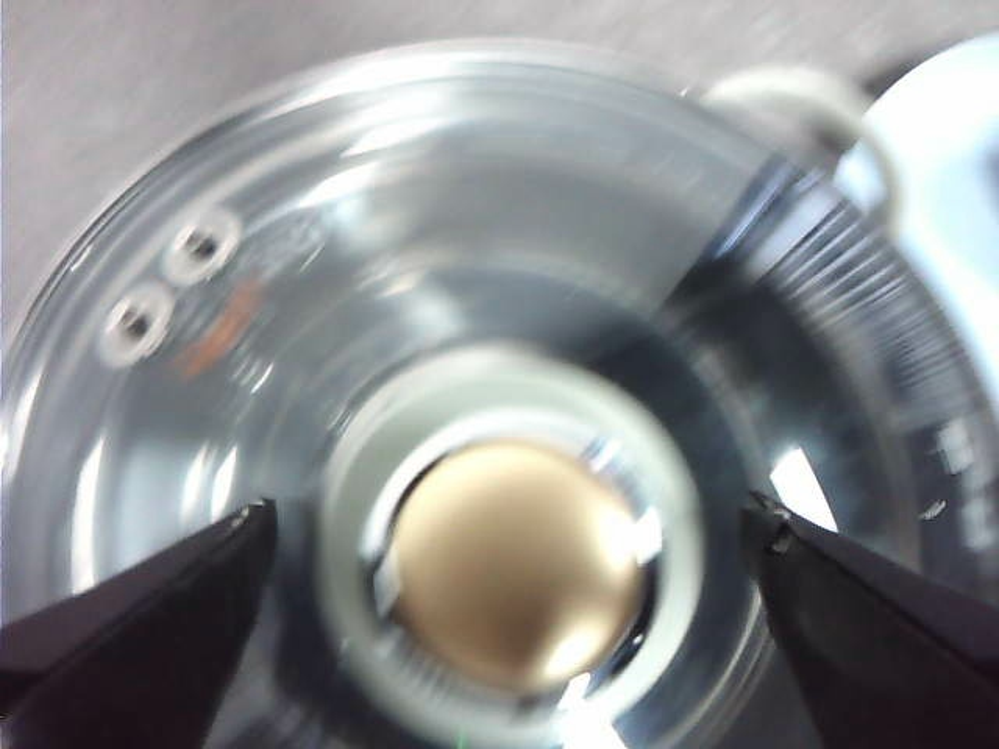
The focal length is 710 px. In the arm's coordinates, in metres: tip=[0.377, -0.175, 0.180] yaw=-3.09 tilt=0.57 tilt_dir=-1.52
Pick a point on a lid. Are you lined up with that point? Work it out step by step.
Lid: at (470, 281)
Spot straight below the gripper: (510, 518)
Error right in the picture ≈ -0.012 m
Error up in the picture ≈ 0.067 m
Picture right, in the arm's axes = (cos(yaw), sin(yaw)) = (cos(-3.09), sin(-3.09)) = (-0.999, -0.052)
Picture up, in the arm's axes = (-sin(yaw), cos(yaw)) = (0.052, -0.999)
Move = error right × picture right + error up × picture up = -0.012 × (-0.999, -0.052) + 0.067 × (0.052, -0.999) = (0.015, -0.066) m
New position = tip + move = (0.377, -0.175) + (0.015, -0.066) = (0.392, -0.241) m
Distance to move = √(0.015² + (-0.066)²) = 0.068 m
Lined up (within 0.02 m)? 0.068 ≥ 0.02, so no
